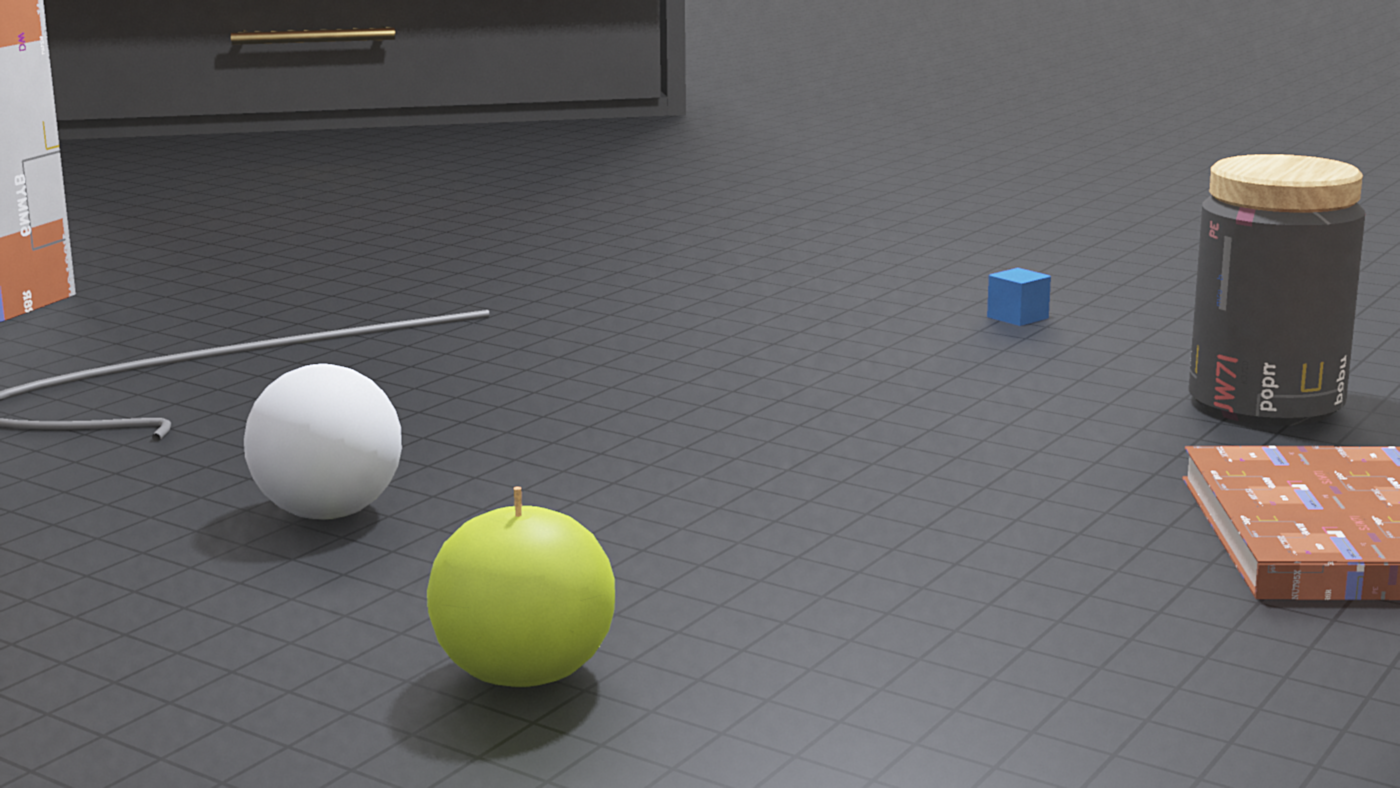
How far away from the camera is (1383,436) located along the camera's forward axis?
921mm

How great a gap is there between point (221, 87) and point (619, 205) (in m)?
0.49

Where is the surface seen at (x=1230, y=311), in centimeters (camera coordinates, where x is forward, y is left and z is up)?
(92.7, -25.8, 4.0)

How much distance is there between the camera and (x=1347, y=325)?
929 millimetres

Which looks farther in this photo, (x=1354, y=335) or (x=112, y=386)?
(x=1354, y=335)

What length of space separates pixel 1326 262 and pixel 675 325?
378 mm

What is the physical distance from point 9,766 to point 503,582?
17.0 centimetres

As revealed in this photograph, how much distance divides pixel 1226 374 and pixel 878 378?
18.2 centimetres

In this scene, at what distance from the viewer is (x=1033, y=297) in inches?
43.85

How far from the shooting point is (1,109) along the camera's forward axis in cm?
111.6

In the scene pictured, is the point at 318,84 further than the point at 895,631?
Yes

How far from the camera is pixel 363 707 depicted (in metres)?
0.66

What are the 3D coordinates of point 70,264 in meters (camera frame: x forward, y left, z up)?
(1.187, 0.393, 0.081)

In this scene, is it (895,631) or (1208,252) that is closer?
(895,631)

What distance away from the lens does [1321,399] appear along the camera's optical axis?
3.054ft

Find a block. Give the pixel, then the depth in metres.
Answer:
(1018, 296), 1.108 metres

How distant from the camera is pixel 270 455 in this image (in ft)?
2.60

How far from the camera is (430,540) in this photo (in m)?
0.80
